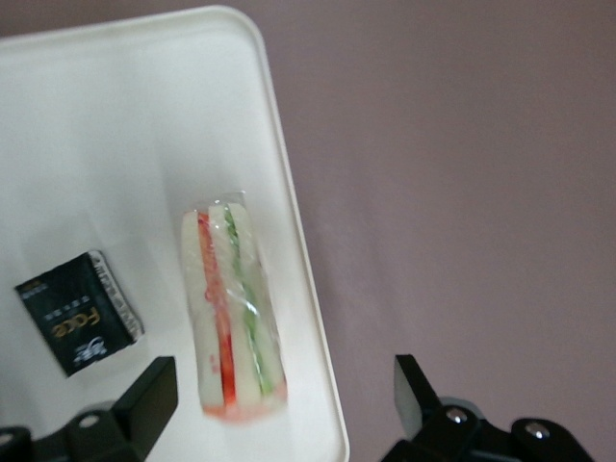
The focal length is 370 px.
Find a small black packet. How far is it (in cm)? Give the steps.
Position in the image: (79, 313)
Edge pixels: (56, 266), (106, 356)
Size in pixels = sqrt((106 - 56)**2 + (356 - 266)**2) = 103 px
Physical size ~ 7.1 cm
Distance from the camera = focal length * physical size / size in pixels = 370 * 7.1 / 103 = 25.5 cm
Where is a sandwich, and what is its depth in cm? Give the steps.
Position in the image: (231, 313)
Edge pixels: (211, 205), (247, 420)
Size in pixels = sqrt((247 - 211)**2 + (420 - 205)**2) = 218 px
Physical size ~ 13.1 cm
Distance from the camera = focal length * physical size / size in pixels = 370 * 13.1 / 218 = 22.2 cm
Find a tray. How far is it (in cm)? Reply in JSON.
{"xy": [115, 124], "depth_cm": 27.9}
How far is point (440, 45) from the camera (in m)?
0.303
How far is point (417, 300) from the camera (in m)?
0.304
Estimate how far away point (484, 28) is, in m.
0.307
